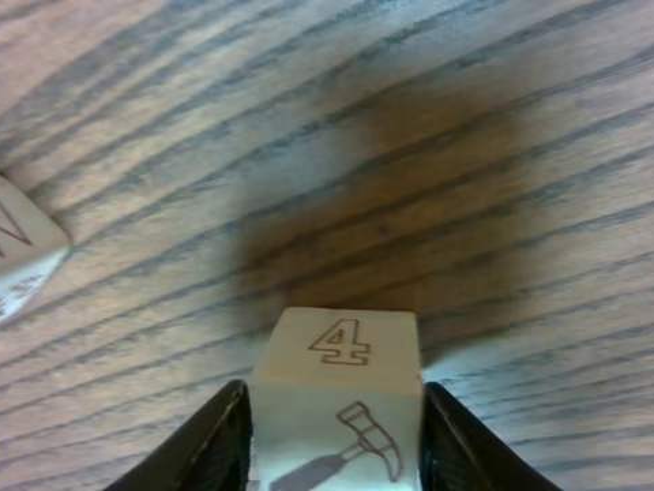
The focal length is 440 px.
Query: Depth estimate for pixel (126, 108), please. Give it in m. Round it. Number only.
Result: 0.10
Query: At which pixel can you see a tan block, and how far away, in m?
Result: (338, 358), 0.09 m
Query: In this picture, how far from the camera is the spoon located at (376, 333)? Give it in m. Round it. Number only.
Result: no spoon visible
